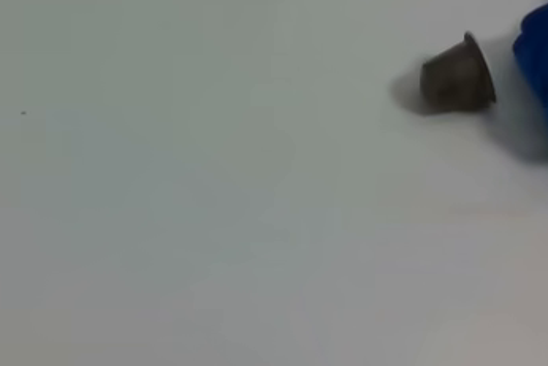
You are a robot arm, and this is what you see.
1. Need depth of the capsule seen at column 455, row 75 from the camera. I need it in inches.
approx. 17.3 inches
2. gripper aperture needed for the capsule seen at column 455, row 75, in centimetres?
approx. 3.2 centimetres
